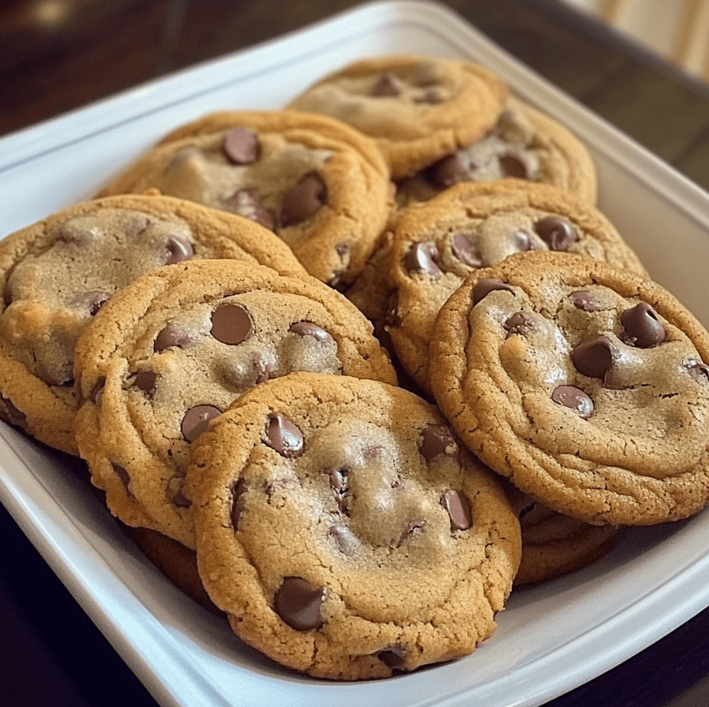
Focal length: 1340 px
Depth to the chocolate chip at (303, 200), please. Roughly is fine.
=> 39 cm
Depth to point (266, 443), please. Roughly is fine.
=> 32 cm
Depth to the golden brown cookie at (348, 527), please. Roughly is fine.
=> 32 cm
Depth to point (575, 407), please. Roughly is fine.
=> 34 cm
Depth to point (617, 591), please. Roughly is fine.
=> 32 cm
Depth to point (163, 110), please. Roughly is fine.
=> 44 cm
